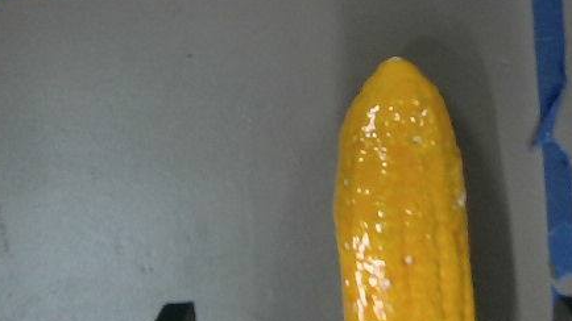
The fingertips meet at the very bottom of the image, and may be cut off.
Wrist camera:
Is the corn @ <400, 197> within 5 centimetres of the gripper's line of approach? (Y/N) Y.
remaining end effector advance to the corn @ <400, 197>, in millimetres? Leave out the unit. 16
